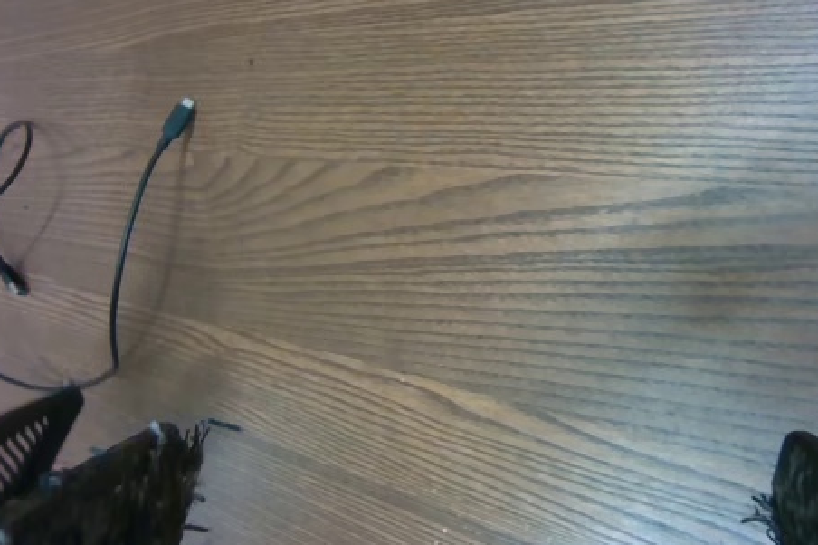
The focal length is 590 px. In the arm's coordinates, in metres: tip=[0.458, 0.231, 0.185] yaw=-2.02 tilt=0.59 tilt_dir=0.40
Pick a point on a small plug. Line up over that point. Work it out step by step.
Small plug: at (181, 113)
Going straight down, the gripper lands at: (686, 303)
Error right in the image ≈ -0.350 m
Error up in the image ≈ 0.111 m
Image right, in the arm's axes = (cos(yaw), sin(yaw)) = (cos(-2.02), sin(-2.02)) = (-0.434, -0.901)
Image up, in the arm's axes = (-sin(yaw), cos(yaw)) = (0.901, -0.434)
Move = error right × image right + error up × image up = -0.350 × (-0.434, -0.901) + 0.111 × (0.901, -0.434) = (0.252, 0.267) m
Goal = tip + move = (0.458, 0.231) + (0.252, 0.267) = (0.710, 0.498) m
Length of the move = √(0.252² + 0.267²) = 0.367 m
Lined up before the move (within 0.02 m)? 0.367 ≥ 0.02, so no
